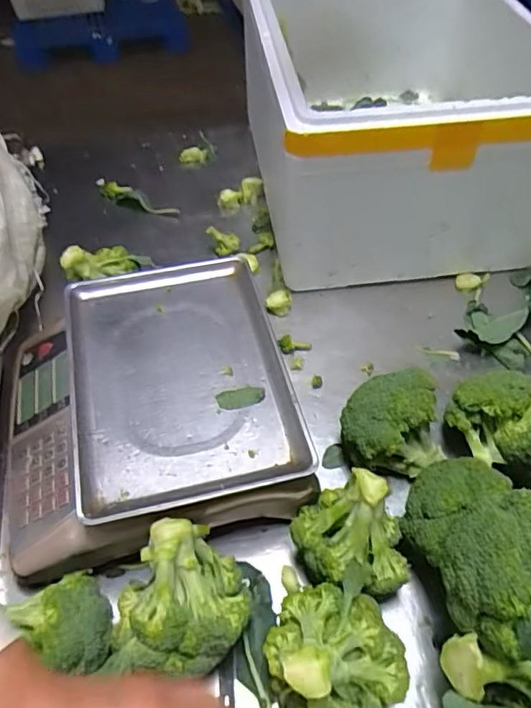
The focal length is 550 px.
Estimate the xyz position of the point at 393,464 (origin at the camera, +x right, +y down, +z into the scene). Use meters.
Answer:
(0.154, 0.133, 0.657)

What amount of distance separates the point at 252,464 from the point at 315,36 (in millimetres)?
861

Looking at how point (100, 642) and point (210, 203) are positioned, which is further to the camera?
point (210, 203)

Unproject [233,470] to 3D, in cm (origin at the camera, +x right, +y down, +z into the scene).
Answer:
(-3.3, 12.1, 56.7)

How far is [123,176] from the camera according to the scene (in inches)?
43.34

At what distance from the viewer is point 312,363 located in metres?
0.791

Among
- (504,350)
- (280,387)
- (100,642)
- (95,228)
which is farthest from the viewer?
(95,228)

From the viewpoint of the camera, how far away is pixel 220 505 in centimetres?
57.3

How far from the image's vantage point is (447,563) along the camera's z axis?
1.574 ft

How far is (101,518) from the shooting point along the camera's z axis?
0.518 metres

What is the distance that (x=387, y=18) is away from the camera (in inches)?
40.71

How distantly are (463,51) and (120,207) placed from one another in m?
0.746

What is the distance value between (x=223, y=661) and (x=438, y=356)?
490mm

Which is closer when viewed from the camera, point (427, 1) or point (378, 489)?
point (378, 489)

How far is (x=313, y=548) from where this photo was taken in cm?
55.1

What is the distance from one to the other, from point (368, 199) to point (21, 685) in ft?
2.153

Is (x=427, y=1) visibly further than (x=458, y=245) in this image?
Yes

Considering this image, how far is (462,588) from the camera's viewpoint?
45.4 centimetres

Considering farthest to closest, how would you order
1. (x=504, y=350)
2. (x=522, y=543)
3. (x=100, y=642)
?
(x=504, y=350) → (x=100, y=642) → (x=522, y=543)

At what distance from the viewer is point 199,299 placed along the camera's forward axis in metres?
0.720

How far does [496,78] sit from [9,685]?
1296 millimetres

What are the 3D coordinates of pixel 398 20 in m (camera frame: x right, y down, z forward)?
(0.251, -0.628, 1.046)

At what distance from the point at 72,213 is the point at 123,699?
2.817 feet
